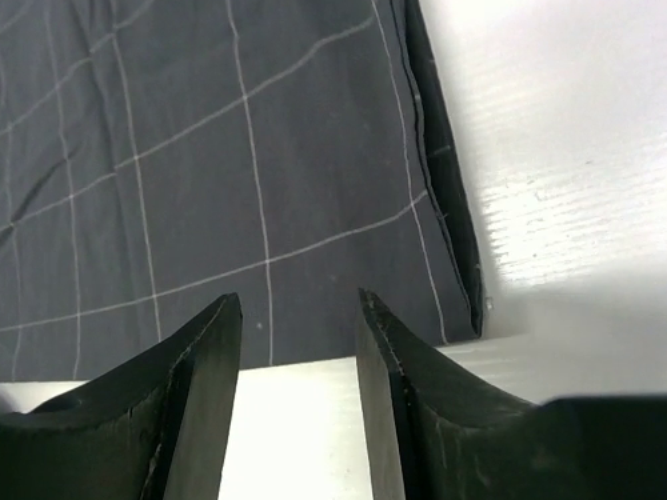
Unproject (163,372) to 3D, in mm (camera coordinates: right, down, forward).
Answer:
(-28, 20, 88)

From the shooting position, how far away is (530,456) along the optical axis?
0.04 m

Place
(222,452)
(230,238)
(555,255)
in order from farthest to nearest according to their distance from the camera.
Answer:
(230,238), (555,255), (222,452)

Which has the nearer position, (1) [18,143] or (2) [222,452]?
(2) [222,452]

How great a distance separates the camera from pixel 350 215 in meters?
0.24

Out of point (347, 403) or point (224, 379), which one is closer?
point (224, 379)

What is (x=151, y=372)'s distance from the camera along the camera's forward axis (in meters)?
0.09

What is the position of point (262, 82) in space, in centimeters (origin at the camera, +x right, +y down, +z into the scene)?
(-3.8, -8.8, 27.4)

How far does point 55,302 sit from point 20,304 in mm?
62

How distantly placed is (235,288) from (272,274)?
0.095ft

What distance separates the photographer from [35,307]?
1.393 ft

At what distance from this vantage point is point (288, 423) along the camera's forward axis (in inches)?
10.45

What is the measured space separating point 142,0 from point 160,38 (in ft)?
0.12

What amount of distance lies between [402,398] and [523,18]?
0.569ft

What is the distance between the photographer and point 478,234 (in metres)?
0.21

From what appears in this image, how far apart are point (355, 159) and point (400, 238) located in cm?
4.3

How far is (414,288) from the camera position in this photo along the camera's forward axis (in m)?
0.22

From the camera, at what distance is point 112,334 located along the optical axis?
35.7cm

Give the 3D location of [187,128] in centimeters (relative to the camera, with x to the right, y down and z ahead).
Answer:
(-8.7, -7.2, 30.9)

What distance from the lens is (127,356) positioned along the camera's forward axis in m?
0.35

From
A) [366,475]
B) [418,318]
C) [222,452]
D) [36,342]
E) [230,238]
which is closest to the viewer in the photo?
[222,452]

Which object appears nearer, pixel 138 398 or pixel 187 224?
pixel 138 398

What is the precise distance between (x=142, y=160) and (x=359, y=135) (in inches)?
6.60
